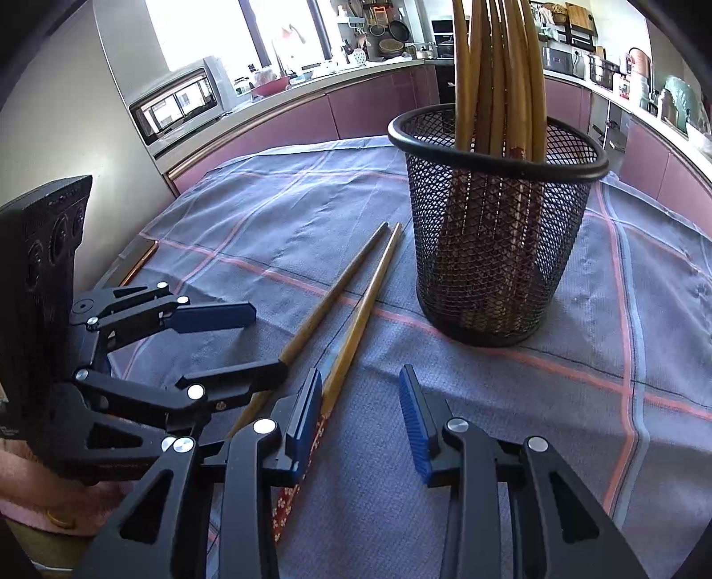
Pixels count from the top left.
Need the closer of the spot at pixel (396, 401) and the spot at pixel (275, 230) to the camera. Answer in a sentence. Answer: Between the spot at pixel (396, 401) and the spot at pixel (275, 230), the one more in the foreground is the spot at pixel (396, 401).
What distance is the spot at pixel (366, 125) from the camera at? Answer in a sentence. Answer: Along the camera's viewing axis, the spot at pixel (366, 125) is 113.4 centimeters out.
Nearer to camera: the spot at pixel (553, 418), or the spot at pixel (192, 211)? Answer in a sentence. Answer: For the spot at pixel (553, 418) versus the spot at pixel (192, 211), closer to the camera is the spot at pixel (553, 418).
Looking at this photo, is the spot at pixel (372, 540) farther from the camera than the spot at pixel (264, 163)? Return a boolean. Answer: False
